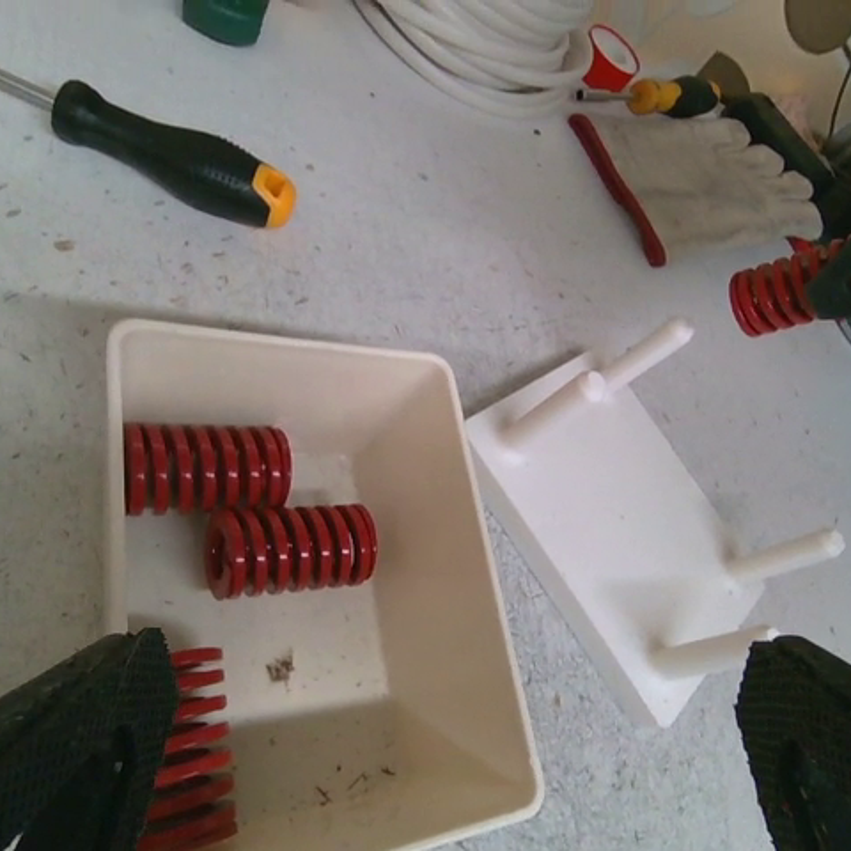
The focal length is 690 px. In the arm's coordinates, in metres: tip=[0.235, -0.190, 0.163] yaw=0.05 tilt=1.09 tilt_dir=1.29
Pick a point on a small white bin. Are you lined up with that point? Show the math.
Small white bin: at (390, 743)
Where the gripper would land if it went straight down: (225, 762)
Gap right in the image ≈ 0.062 m
Gap up in the image ≈ 0.011 m
Image right, in the arm's axes = (cos(yaw), sin(yaw)) = (cos(0.05), sin(0.05)) = (0.999, 0.050)
Image up, in the arm's axes = (-sin(yaw), cos(yaw)) = (-0.050, 0.999)
Move = gap right * image right + gap up * image up = 0.062 * (0.999, 0.050) + 0.011 * (-0.050, 0.999) = (0.061, 0.014) m
New position = tip + move = (0.235, -0.190) + (0.061, 0.014) = (0.296, -0.176) m
Length of the move = sqrt(0.061^2 + 0.014^2) = 0.063 m
Lined up (within 0.02 m)? 0.063 >= 0.02, so no
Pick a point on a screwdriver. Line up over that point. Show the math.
Screwdriver: at (213, 176)
Where the gripper would land if it went straight down: (225, 762)
Gap right in the image ≈ -0.043 m
Gap up in the image ≈ 0.216 m
Image right, in the arm's axes = (cos(yaw), sin(yaw)) = (cos(0.05), sin(0.05)) = (0.999, 0.050)
Image up, in the arm's axes = (-sin(yaw), cos(yaw)) = (-0.050, 0.999)
Move = gap right * image right + gap up * image up = -0.043 * (0.999, 0.050) + 0.216 * (-0.050, 0.999) = (-0.054, 0.214) m
New position = tip + move = (0.235, -0.190) + (-0.054, 0.214) = (0.181, 0.024) m
Length of the move = sqrt((-0.054)^2 + 0.214^2) = 0.221 m
Lined up before the move (within 0.02 m)? 0.221 >= 0.02, so no
